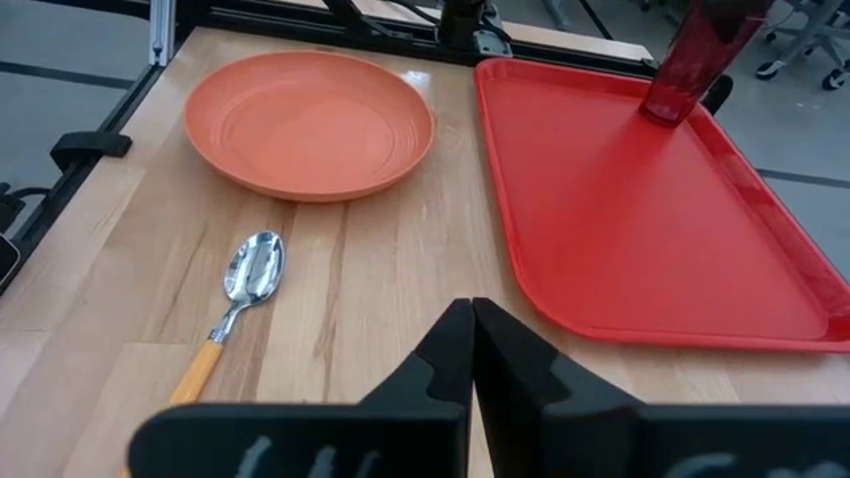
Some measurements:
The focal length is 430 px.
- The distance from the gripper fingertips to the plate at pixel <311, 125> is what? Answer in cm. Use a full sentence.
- From the end effector fingertips to the plate at pixel <311, 125> it is 40.1 centimeters.
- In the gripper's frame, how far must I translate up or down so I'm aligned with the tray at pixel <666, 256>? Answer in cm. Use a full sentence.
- For the arm to point straight at the tray at pixel <666, 256>, its up/down shift in gripper coordinates is 10.8 centimeters down.
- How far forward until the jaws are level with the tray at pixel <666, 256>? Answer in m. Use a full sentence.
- Measured along the approach axis, the fingertips are short of the tray at pixel <666, 256> by 0.297 meters.
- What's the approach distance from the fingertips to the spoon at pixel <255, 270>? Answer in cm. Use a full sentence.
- The approach depth from the fingertips to the spoon at pixel <255, 270> is about 19.8 centimeters.
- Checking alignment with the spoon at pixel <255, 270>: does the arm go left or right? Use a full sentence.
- Relative to the end effector, the spoon at pixel <255, 270> falls on the left.
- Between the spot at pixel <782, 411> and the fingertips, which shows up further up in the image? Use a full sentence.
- The fingertips are further up in the image.
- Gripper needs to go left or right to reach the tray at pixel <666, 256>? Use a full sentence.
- The side of the gripper that the tray at pixel <666, 256> is on is the right.
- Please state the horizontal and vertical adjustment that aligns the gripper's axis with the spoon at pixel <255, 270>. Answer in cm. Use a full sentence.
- The alignment correction needed for the spoon at pixel <255, 270> in the gripper frame is 14.0 centimeters to the left and 7.8 centimeters down.
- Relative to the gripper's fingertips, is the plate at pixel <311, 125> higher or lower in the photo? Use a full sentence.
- The plate at pixel <311, 125> is higher in the photo.
